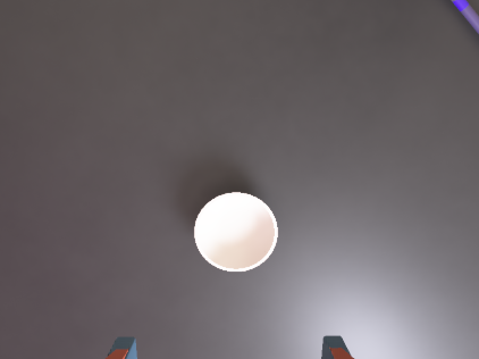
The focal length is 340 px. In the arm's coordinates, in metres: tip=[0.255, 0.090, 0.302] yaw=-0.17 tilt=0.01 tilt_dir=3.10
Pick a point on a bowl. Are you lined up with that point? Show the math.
Bowl: pixel (235, 232)
Spot straight below the gripper: (232, 219)
Offset right in the image: about 0.004 m
Offset up in the image: about -0.015 m
Image right, in the arm's axes = (cos(yaw), sin(yaw)) = (cos(-0.17), sin(-0.17)) = (0.986, -0.169)
Image up, in the arm's axes = (-sin(yaw), cos(yaw)) = (0.169, 0.986)
Move = offset right * image right + offset up * image up = 0.004 * (0.986, -0.169) + (-0.015) * (0.169, 0.986) = (0.001, -0.015) m
New position = tip + move = (0.255, 0.090) + (0.001, -0.015) = (0.256, 0.075) m
Length of the move = sqrt(0.001^2 + (-0.015)^2) = 0.015 m
Lined up (within 0.02 m)? 0.015 < 0.02, so yes
